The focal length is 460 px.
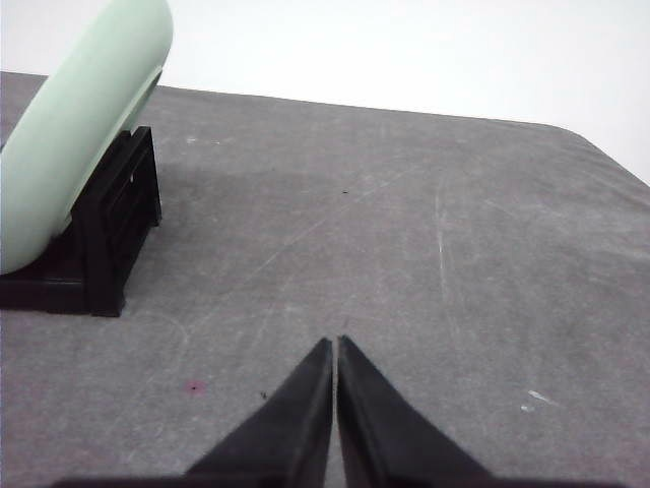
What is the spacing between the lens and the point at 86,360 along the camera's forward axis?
253mm

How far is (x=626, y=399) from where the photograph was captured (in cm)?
27.4

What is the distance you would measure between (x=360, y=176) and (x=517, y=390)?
28.4 cm

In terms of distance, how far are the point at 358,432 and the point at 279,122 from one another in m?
0.561

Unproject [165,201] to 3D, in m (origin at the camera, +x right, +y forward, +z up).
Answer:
(-0.147, 0.402, 0.036)

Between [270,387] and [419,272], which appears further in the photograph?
[419,272]

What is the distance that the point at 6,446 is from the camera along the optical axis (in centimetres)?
20.7

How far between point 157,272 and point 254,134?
280 millimetres

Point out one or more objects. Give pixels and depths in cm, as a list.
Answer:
- pale green plate (71,131): 20.1 cm

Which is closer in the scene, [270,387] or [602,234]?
[270,387]

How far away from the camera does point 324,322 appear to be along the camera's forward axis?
0.980 ft

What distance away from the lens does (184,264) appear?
1.091 feet

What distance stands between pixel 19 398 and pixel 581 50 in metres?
0.762

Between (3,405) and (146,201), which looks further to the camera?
(146,201)

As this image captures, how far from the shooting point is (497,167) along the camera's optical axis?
56.1 cm

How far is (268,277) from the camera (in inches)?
13.07

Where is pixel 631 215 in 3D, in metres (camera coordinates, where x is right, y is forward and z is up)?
(0.316, 0.491, 0.029)

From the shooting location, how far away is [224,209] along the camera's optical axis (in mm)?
402
